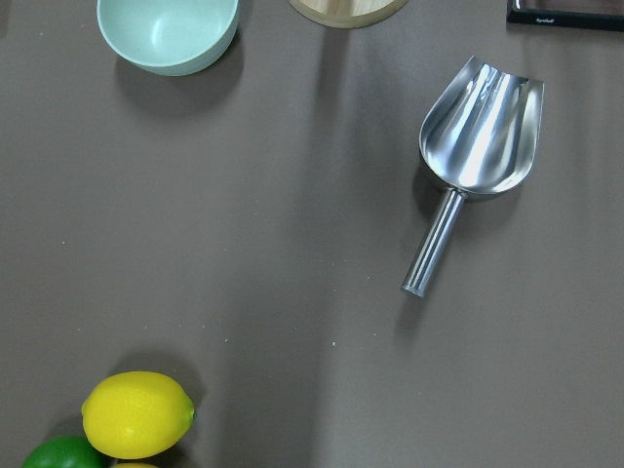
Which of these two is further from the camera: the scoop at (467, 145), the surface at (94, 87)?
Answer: surface at (94, 87)
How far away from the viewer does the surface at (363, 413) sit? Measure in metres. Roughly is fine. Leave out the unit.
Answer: 0.39
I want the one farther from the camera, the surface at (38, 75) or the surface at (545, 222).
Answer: surface at (38, 75)
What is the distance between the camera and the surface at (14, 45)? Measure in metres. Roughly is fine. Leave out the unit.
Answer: 0.49
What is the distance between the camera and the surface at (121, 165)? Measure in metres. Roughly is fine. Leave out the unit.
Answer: 0.45
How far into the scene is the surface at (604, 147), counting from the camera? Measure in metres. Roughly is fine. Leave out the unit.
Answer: 0.41
